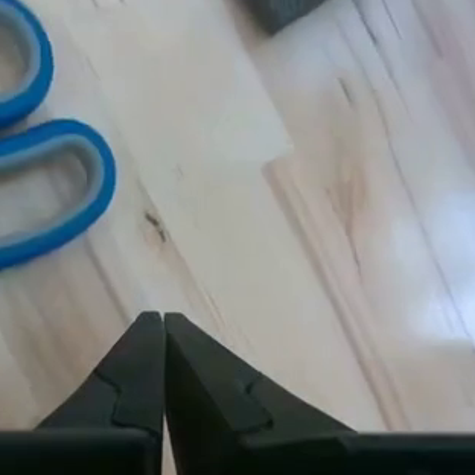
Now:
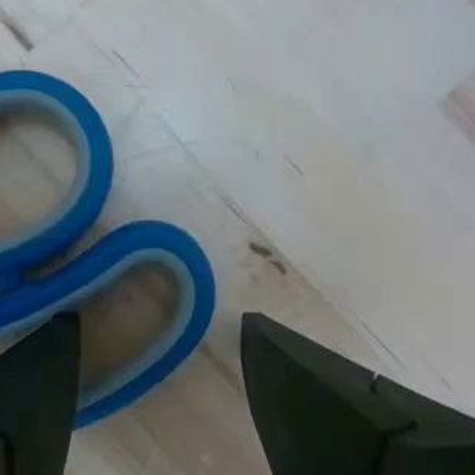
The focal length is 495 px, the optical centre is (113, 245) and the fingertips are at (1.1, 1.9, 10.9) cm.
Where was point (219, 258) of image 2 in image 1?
[124, 214]
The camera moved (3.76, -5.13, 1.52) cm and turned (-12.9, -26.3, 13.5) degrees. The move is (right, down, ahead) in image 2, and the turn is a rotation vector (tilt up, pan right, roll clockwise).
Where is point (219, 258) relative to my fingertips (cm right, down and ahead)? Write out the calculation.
Match in image 1: (124, 214)
Lens distortion: small
Without the rotation = (124, 214) rotated by (12.9, 26.3, -13.5) degrees = (352, 54)
Disparity in y = 54 - 258 = -204 px
Pixels from centre = 54 - 245 = -191 px
Depth = (focal length * move down - pixels from centre * move ahead) / disparity = (495 * (-5.13) - (-191) * 1.52) / (-204) = (-2539.35 - (-290.32)) / (-204) = -2249.03 / (-204) = 11.0 cm
Right of the camera = (x - centre x) * depth / focal length = (219 - 113) * 11.0 / 495 = 2.4 cm
Down from the camera = (y - centre y) * depth / focal length = (258 - 245) * 11.0 / 495 = 0.3 cm
Offset = (right, down, depth) - fingertips = (2.4, 0.3, 11.0) - (1.1, 1.9, 10.9) = (1.3, -1.6, 0.1) cm
Between the fingers? maybe
